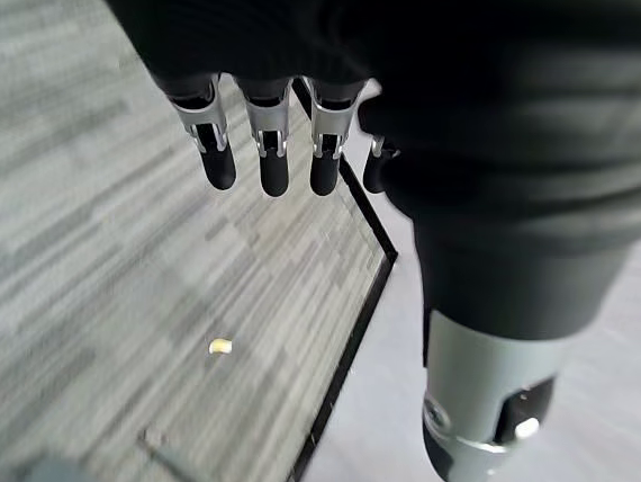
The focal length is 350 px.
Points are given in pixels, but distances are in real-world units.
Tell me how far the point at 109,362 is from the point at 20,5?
0.607 metres

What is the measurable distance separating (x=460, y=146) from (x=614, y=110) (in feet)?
0.060

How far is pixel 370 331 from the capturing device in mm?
1116

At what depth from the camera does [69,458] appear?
20.70 inches

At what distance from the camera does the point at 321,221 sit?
1095 mm

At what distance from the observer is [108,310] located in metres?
0.609

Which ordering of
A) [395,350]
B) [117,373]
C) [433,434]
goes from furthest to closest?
[395,350] → [117,373] → [433,434]

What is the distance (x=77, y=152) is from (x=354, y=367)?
85.1 cm

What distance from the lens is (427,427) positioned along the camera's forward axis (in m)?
0.092

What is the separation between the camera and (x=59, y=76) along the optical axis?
24.10 inches

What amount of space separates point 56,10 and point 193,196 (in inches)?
15.03

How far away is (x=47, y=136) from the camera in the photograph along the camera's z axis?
585 mm

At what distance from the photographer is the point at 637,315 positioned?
0.773m

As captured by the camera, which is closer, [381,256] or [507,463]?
[507,463]

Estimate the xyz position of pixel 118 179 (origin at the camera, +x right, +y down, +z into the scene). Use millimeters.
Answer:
(-375, -113, 659)

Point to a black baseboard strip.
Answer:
(346, 355)

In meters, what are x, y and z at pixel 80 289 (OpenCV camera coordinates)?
(-0.401, 0.083, 0.582)

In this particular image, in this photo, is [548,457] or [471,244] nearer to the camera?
[471,244]
